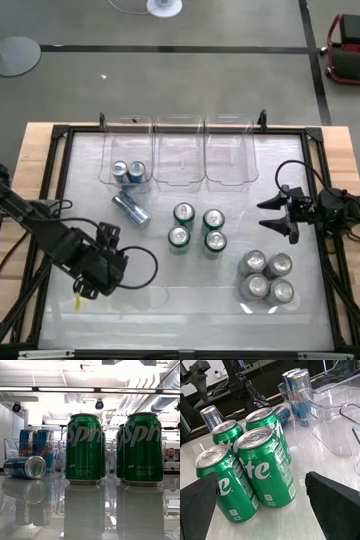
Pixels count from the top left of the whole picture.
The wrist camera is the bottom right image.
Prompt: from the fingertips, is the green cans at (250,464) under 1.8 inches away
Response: no

